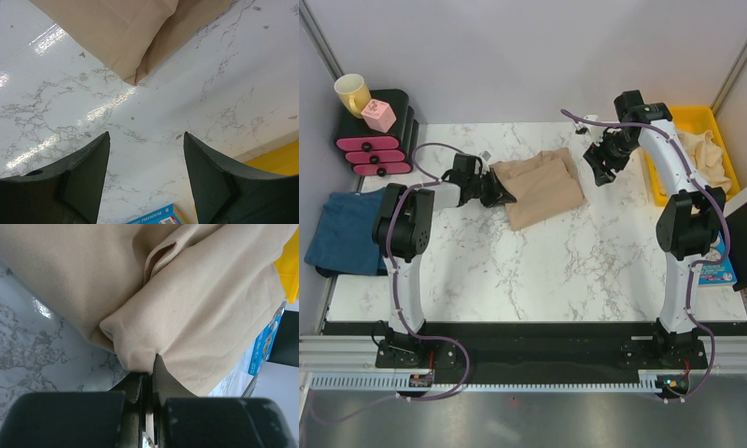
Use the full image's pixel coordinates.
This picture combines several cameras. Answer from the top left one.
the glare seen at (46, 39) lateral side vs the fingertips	left
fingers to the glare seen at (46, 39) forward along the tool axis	16.5 cm
